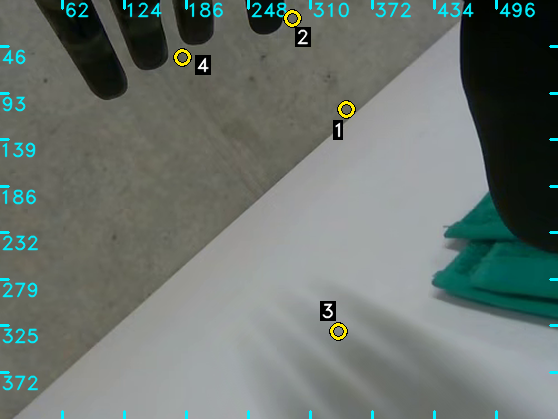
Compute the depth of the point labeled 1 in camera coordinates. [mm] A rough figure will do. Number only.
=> 737
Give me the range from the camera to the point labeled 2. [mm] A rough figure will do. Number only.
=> 684
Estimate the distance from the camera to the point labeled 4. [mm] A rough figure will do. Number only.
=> 630
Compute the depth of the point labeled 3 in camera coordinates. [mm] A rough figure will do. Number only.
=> 306
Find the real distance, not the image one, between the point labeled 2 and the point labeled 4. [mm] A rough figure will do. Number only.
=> 190
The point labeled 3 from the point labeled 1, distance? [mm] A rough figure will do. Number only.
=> 507
